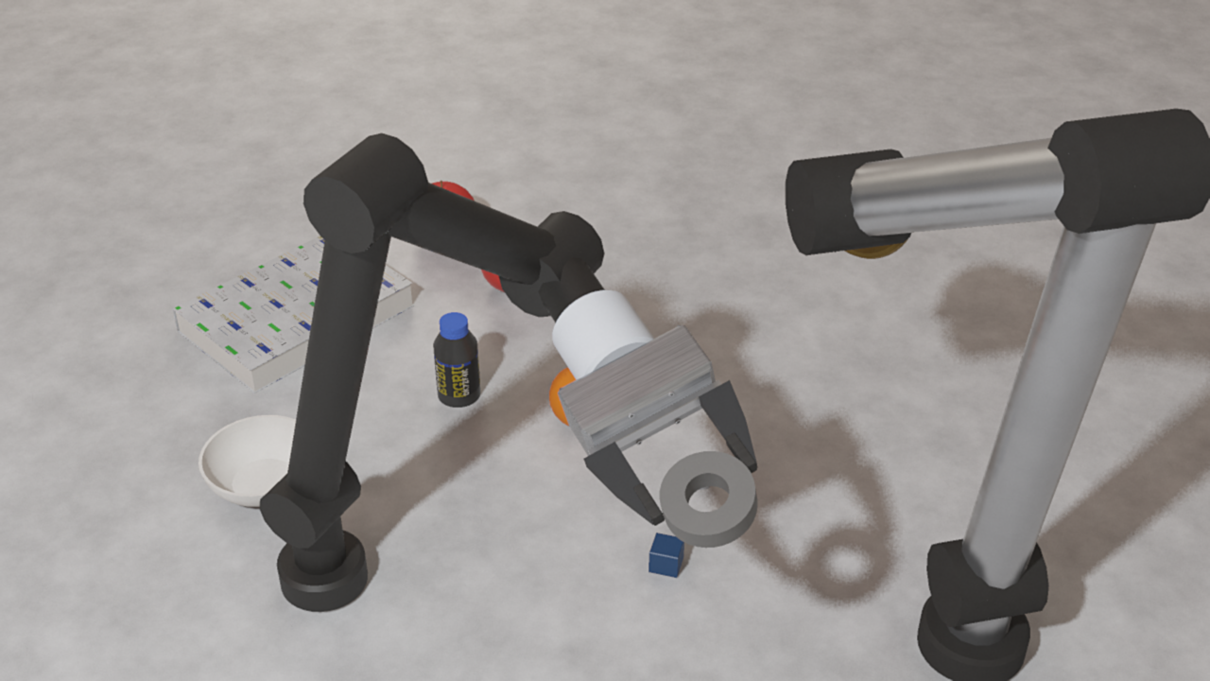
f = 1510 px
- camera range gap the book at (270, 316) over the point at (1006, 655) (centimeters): 38
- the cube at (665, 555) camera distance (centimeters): 142
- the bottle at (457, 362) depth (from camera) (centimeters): 158
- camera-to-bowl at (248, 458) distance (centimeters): 155
